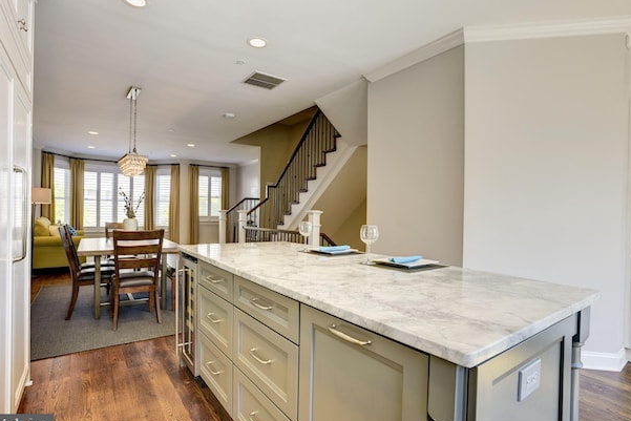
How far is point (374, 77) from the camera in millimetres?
3745

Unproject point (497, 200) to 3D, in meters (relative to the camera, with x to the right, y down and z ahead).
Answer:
(1.49, -0.09, 2.83)

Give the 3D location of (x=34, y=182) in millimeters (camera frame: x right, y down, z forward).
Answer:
(-6259, -630, 7746)

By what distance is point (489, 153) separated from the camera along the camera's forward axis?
2.86 metres

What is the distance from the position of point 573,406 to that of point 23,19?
3.07m

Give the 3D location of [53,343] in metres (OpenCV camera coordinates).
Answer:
(-2.30, 1.17, 3.04)

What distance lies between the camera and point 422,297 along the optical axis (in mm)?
1175

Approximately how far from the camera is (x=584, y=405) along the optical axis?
2.16 m

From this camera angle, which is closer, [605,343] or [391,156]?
[605,343]

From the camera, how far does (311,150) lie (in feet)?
19.3

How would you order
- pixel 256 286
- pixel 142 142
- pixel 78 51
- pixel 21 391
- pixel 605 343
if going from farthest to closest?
pixel 142 142, pixel 78 51, pixel 605 343, pixel 21 391, pixel 256 286

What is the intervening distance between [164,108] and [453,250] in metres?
4.28

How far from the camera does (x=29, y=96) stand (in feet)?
7.06

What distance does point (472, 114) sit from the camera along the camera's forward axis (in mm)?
2894

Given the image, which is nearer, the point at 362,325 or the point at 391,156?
the point at 362,325

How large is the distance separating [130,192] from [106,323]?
726 centimetres

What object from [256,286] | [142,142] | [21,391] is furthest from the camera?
[142,142]

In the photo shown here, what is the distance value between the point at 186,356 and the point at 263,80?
9.54 ft

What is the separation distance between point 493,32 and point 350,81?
60.9 inches

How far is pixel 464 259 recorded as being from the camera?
2877 millimetres

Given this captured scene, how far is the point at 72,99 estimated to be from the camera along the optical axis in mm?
4544

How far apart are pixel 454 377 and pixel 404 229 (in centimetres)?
274
